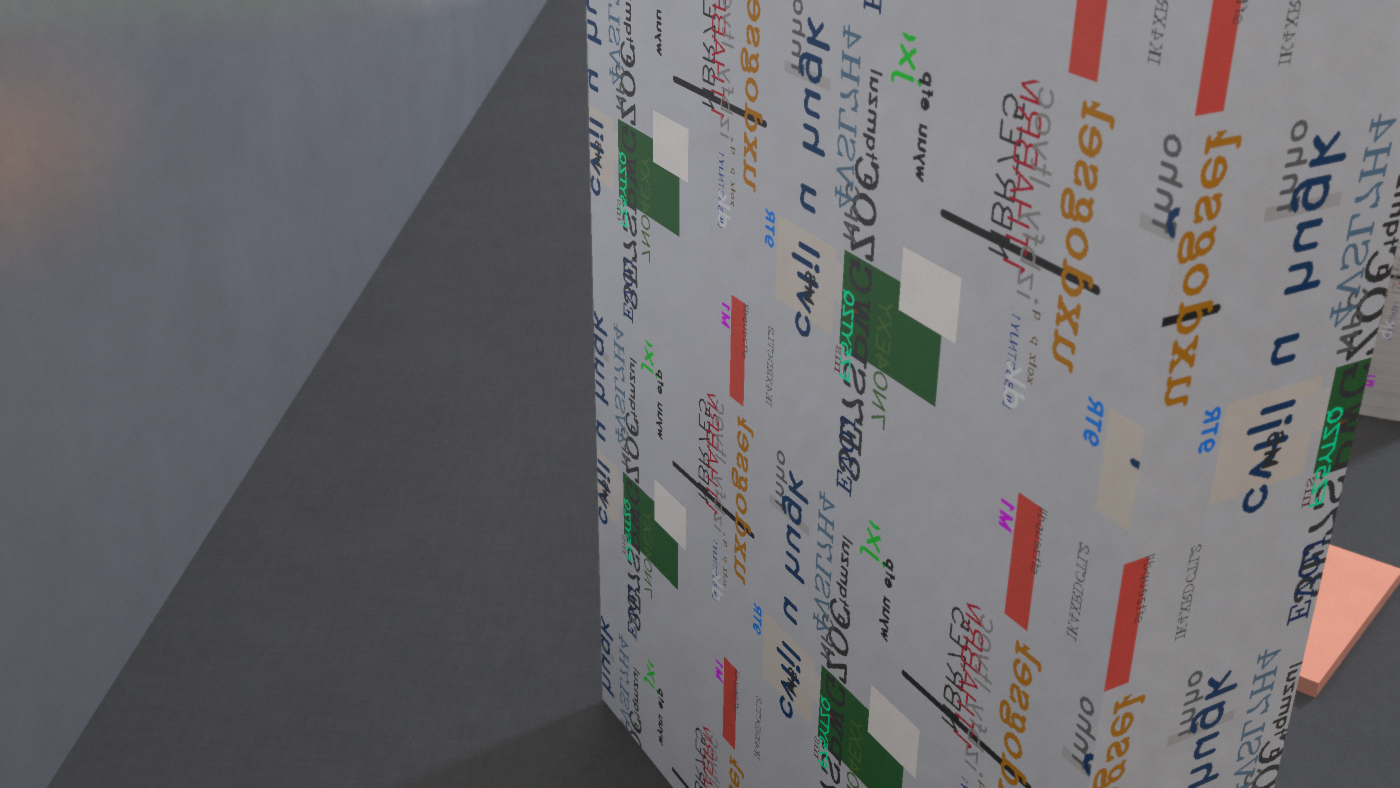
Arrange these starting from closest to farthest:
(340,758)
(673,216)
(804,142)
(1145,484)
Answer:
(1145,484)
(804,142)
(673,216)
(340,758)

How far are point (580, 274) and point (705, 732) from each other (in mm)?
424

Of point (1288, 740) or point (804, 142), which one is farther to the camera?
point (1288, 740)

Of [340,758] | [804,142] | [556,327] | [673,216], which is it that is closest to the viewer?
[804,142]

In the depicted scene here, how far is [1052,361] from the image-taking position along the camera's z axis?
26.2cm

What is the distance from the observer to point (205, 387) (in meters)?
0.574

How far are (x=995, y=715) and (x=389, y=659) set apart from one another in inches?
10.55

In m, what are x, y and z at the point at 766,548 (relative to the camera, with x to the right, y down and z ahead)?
(0.016, 0.037, 0.370)

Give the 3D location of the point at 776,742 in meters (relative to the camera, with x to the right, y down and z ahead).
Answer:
(0.019, 0.088, 0.388)

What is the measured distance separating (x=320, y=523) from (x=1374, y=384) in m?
0.449

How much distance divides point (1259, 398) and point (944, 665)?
0.089 m

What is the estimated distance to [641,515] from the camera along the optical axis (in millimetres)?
434

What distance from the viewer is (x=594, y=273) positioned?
42.6cm

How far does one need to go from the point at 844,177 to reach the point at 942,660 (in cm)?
9.9

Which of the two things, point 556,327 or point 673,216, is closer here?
point 673,216

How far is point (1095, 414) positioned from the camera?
10.05 inches

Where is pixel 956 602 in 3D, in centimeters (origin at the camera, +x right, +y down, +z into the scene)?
(5.1, 4.1, 30.3)

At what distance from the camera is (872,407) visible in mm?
315

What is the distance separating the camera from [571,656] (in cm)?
51.5

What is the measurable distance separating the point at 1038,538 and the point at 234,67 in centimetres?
42.7

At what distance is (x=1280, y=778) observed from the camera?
464mm

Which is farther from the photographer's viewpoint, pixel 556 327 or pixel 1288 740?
pixel 556 327

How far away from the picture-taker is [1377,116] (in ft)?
0.796
